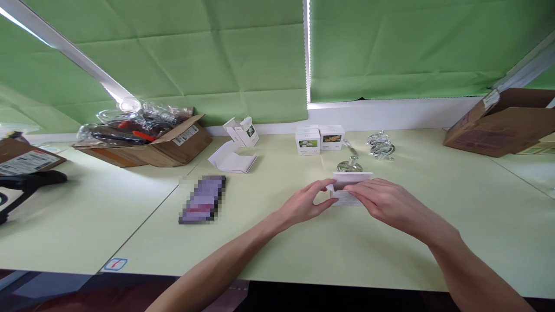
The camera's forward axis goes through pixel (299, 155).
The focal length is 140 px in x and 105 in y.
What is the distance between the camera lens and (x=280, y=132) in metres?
0.639

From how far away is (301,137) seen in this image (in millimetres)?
438

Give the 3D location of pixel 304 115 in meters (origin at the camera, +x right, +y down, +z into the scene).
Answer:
(0.019, -0.205, 0.535)

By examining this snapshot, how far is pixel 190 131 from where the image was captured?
1.736 ft

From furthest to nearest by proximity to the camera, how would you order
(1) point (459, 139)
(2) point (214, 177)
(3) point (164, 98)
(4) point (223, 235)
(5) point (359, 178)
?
(3) point (164, 98), (1) point (459, 139), (2) point (214, 177), (4) point (223, 235), (5) point (359, 178)

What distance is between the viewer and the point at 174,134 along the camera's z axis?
424 millimetres

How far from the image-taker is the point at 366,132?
1.855ft

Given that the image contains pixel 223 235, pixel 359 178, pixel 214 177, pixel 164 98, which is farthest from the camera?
pixel 164 98

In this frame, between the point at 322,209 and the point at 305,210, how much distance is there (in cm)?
3.7

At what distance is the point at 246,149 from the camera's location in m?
0.562

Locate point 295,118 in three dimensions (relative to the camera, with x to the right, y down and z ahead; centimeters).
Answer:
(-2.0, -19.2, 54.4)

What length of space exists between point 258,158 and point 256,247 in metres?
0.339

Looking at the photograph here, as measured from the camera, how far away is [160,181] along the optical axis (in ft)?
1.593

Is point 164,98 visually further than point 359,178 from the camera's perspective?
Yes

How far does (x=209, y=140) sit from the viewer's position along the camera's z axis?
61.8 centimetres

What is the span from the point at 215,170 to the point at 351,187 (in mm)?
460

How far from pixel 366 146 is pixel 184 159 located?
67.4 cm

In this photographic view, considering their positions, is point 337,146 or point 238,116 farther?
point 238,116

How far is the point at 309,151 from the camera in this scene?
0.487 m

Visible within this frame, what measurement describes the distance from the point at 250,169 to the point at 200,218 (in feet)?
0.663

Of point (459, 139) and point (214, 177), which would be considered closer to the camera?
point (214, 177)

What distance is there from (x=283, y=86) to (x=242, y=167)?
393 mm

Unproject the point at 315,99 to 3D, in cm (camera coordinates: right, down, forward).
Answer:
(6.1, -30.2, 56.2)
